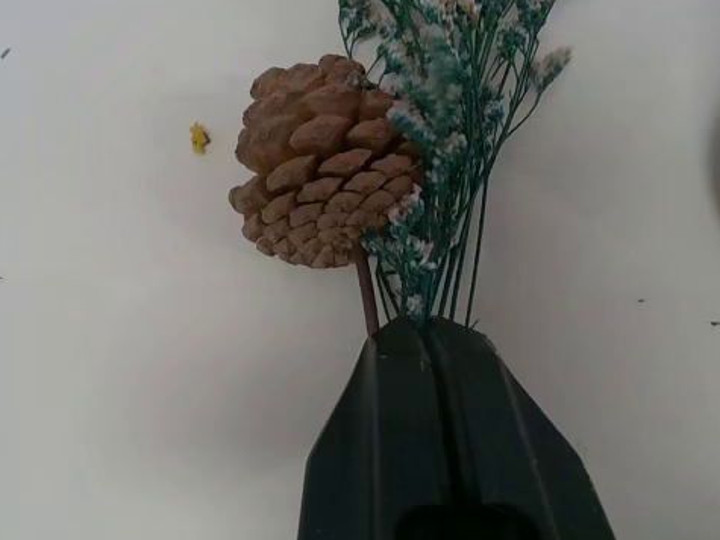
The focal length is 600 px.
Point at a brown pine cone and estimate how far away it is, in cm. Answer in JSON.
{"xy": [326, 156], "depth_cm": 10.8}
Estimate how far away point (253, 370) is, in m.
0.124
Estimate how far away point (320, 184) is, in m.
0.107
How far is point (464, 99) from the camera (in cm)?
11.4
